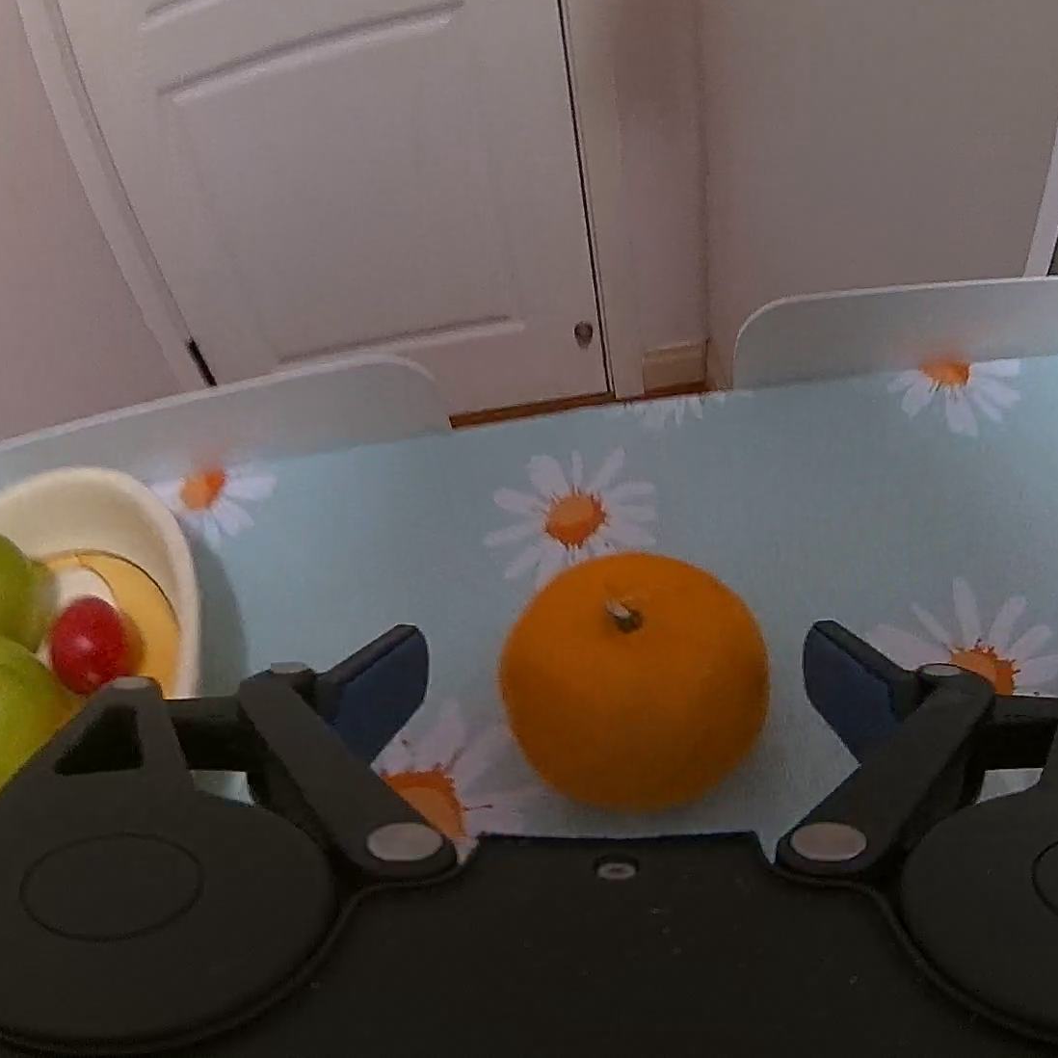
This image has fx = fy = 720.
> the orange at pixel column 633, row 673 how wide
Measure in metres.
0.057 meters
